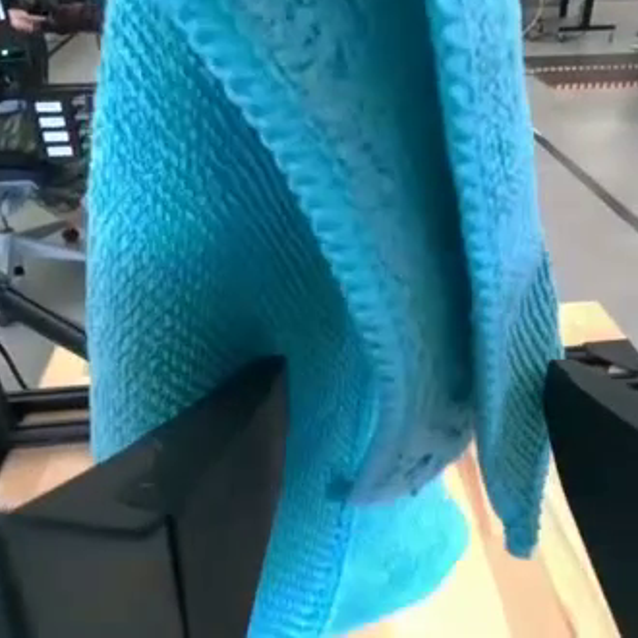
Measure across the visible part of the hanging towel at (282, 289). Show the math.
Real size ≈ 7.5 cm
Opposite edges: (86, 289), (553, 289)
Apparent size = 553 − 86 = 467 px
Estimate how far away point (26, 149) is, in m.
2.020
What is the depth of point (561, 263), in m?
2.576
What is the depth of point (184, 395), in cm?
10.0
